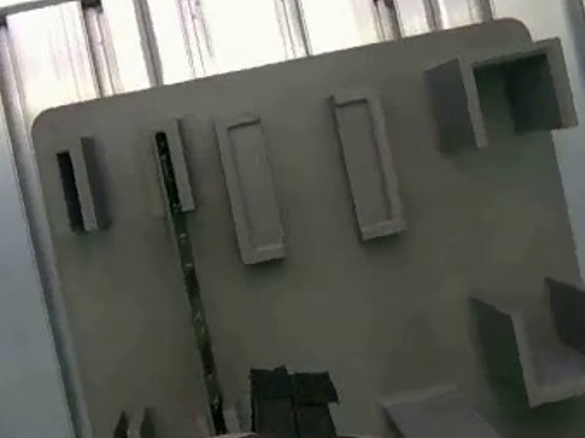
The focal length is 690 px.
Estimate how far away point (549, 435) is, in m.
0.278
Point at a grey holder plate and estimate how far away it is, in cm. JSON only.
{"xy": [347, 237], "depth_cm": 27.6}
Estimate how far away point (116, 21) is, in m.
0.284
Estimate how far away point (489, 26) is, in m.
0.281
